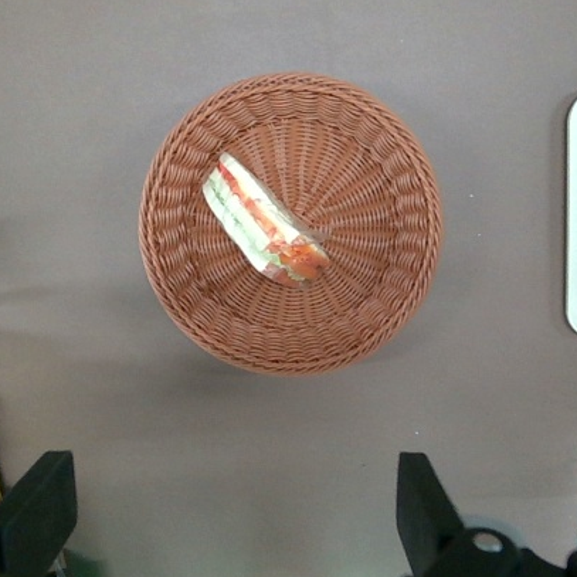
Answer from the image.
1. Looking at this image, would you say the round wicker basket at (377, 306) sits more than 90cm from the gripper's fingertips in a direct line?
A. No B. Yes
A. No
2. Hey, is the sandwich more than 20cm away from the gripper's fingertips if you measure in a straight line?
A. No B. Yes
B. Yes
